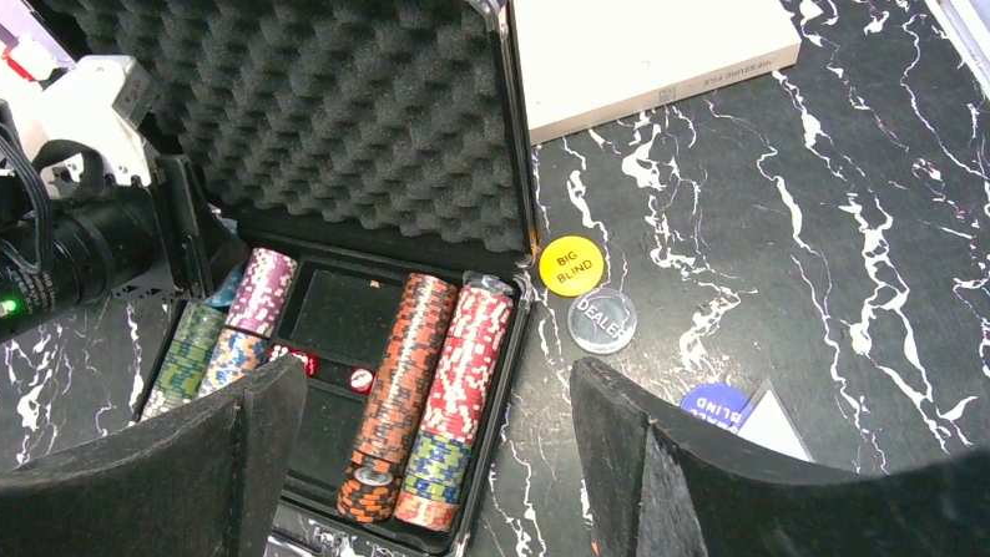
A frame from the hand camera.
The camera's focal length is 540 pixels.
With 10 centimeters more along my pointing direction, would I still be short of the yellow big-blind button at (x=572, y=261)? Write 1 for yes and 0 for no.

1

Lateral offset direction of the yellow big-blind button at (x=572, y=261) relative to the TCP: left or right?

right

